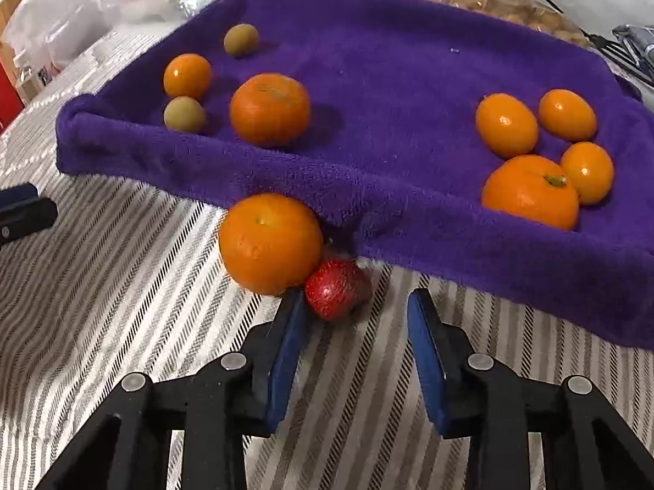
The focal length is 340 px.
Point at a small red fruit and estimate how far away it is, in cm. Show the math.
Position in the image: (339, 284)
Opposite edges: (310, 304), (361, 270)
Apparent size = sqrt((361 - 310)**2 + (304 - 270)**2) = 61 px
True size ~ 2.2 cm
Distance = focal length * true size / apparent size = 340 * 2.2 / 61 = 12.3 cm
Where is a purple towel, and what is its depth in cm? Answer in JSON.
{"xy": [391, 163], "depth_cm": 16.5}
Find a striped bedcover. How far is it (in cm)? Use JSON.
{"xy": [125, 287], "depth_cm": 12.6}
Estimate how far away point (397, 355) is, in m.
0.115
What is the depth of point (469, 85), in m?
0.210
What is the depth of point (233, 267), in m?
0.113
